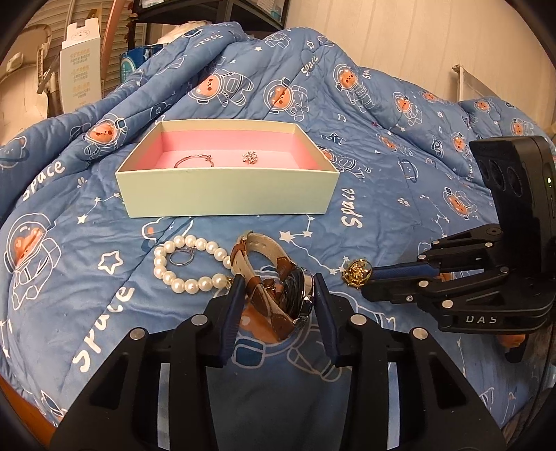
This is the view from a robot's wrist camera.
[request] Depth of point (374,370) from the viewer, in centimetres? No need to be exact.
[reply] Looks like 5 centimetres.
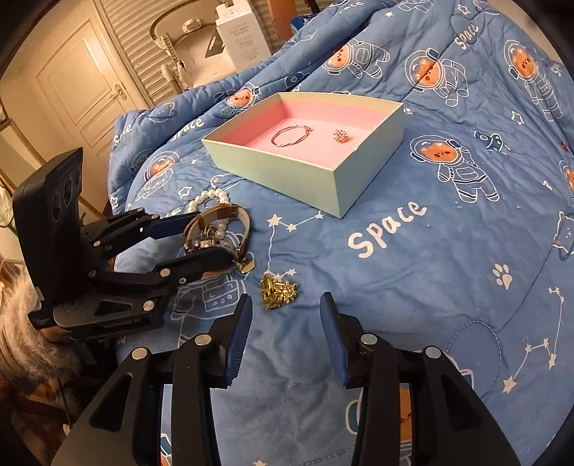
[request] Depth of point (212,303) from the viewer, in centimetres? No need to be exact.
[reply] Looks like 16 centimetres.
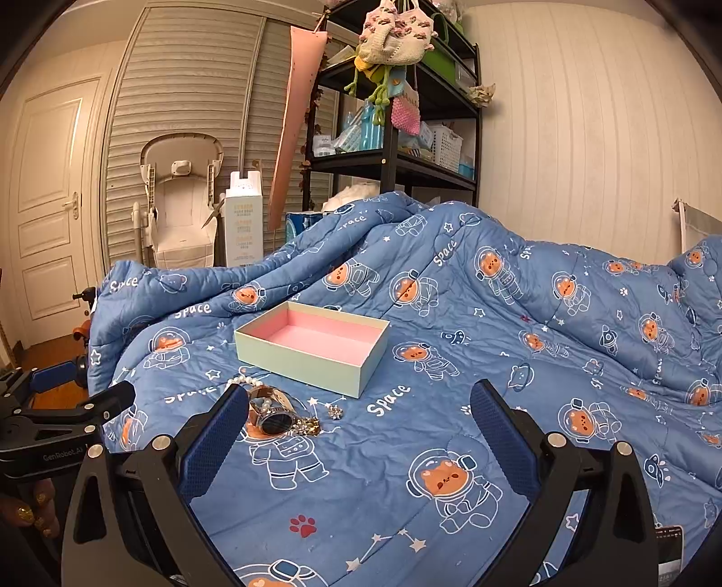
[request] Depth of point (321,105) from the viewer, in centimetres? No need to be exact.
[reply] Looks like 172 centimetres.
